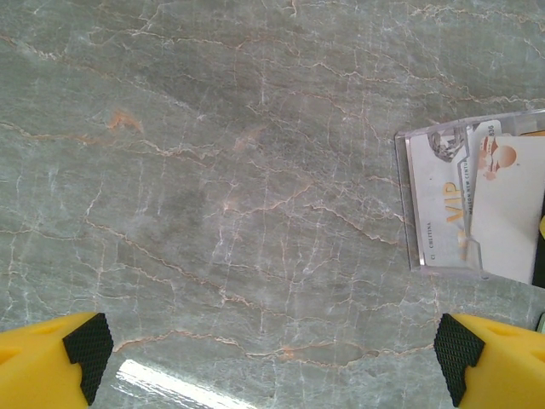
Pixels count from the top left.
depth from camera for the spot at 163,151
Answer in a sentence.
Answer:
Its depth is about 0.206 m.
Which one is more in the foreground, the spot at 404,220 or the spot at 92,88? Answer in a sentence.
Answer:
The spot at 92,88 is closest.
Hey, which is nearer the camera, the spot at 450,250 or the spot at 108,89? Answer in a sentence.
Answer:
The spot at 108,89 is nearer.
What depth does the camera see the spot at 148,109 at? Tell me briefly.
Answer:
Roughly 0.204 m from the viewpoint.
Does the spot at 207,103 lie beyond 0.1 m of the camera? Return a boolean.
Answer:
True
